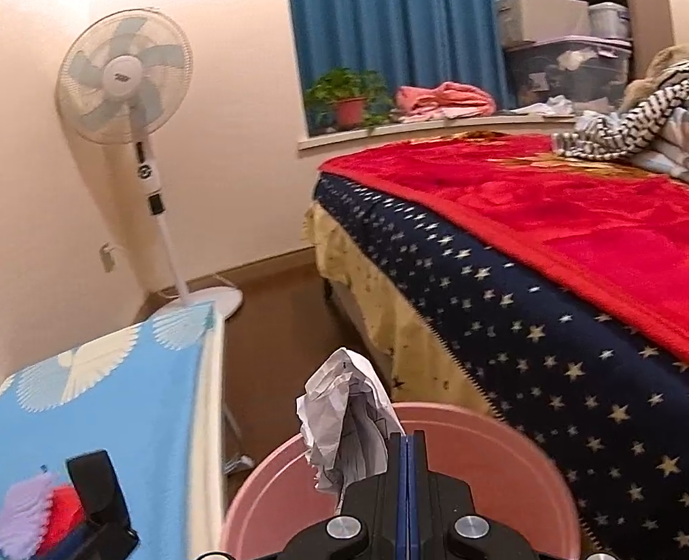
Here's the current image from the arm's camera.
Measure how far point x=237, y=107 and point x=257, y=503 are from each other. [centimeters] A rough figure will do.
145 centimetres.
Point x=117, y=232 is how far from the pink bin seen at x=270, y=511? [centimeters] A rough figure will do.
140 centimetres.
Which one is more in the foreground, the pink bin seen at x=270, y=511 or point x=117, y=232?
The pink bin seen at x=270, y=511.
